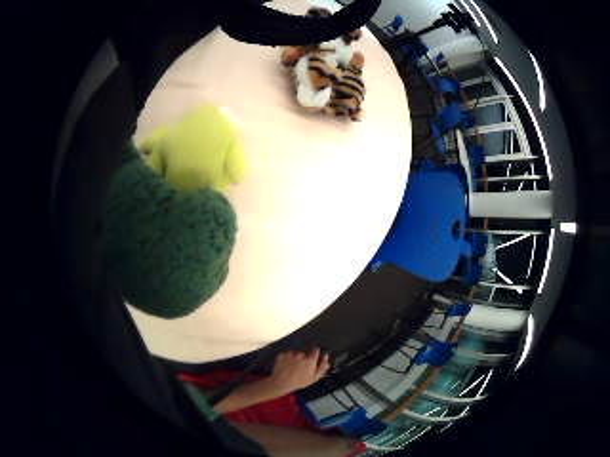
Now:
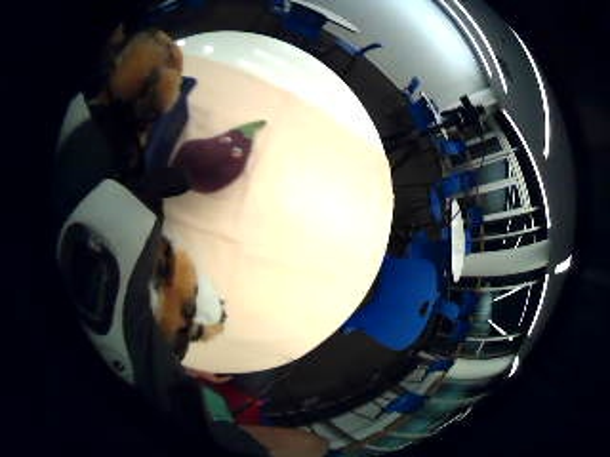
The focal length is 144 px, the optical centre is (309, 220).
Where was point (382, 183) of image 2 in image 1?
[388, 69]
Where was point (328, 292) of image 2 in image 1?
[359, 174]
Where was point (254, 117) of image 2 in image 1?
out of view
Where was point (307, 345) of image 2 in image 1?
[342, 272]
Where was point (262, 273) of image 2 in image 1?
[241, 131]
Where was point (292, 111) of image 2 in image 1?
out of view
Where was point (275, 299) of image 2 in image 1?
[271, 180]
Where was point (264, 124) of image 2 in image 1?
out of view
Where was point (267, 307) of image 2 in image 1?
[259, 196]
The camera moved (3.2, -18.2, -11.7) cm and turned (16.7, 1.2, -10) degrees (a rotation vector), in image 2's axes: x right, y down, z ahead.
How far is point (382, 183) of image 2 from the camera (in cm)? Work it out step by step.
In image 1: (388, 69)
Lens distortion: too large to triangulate
Depth by eye ≈ 48.6 cm
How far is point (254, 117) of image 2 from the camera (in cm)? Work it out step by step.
In image 1: out of view, so can't triangulate
Depth by eye ≈ 28.7 cm
